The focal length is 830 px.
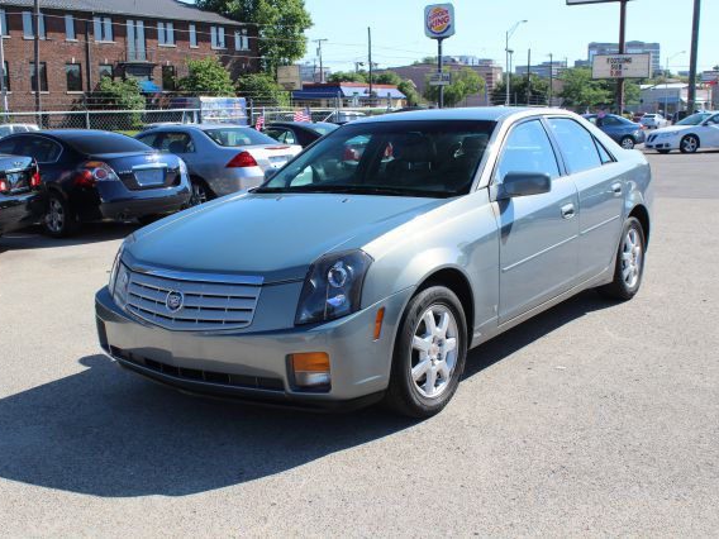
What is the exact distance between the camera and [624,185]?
652cm

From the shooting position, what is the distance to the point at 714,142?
98.9ft

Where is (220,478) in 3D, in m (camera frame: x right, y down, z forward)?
(-0.62, 0.94, 3.71)

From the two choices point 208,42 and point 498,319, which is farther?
point 208,42

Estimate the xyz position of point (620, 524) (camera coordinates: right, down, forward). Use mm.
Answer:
(1014, 990, 3242)

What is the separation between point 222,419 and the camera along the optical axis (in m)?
4.45

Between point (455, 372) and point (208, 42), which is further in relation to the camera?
point (208, 42)

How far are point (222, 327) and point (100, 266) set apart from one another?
5543 millimetres

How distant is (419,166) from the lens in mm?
5155

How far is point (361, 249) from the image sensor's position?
3.96m

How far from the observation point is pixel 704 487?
3.54 meters

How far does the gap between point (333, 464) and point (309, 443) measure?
29cm

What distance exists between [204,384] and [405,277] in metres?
1.09

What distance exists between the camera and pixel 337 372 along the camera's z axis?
3.81 meters

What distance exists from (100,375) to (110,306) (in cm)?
96

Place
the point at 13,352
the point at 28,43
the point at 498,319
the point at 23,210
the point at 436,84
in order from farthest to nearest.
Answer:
the point at 28,43, the point at 436,84, the point at 23,210, the point at 13,352, the point at 498,319

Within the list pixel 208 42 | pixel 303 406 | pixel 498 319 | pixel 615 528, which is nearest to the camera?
pixel 615 528

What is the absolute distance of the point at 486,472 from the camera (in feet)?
12.2

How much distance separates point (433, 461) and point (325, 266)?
1030 mm

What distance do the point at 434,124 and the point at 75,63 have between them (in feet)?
193

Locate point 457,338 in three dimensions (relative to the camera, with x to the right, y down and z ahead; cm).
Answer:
(53, 37, 450)

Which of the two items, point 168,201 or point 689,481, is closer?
point 689,481

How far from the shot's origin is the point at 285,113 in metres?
36.0
